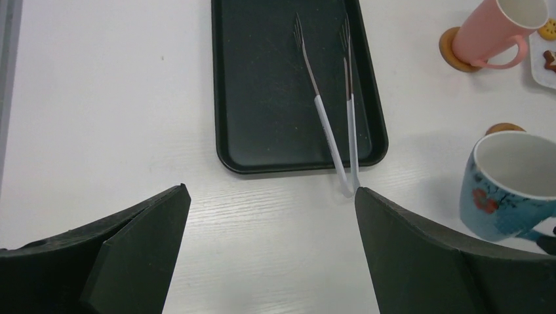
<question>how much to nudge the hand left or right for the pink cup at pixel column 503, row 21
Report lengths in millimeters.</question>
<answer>308 millimeters right.</answer>
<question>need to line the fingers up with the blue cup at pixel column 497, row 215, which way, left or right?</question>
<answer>Right.</answer>
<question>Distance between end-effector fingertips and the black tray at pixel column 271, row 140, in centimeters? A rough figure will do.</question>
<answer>26 centimeters.</answer>
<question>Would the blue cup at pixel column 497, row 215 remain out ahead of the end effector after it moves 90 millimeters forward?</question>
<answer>No.</answer>
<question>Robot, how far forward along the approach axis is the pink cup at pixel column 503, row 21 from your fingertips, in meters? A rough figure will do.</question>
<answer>0.32 meters.</answer>
